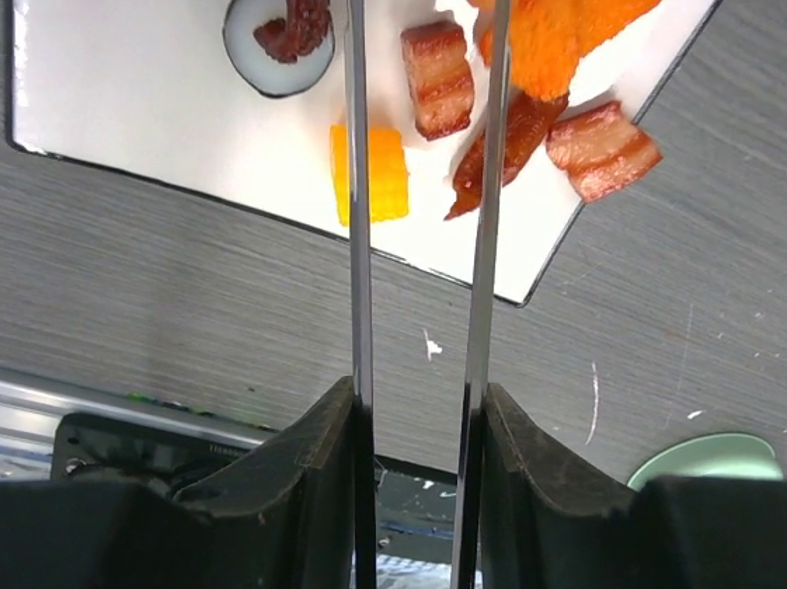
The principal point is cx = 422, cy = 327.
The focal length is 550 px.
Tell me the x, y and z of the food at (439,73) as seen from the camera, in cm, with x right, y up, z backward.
(0.6, 8.6, -18.4)
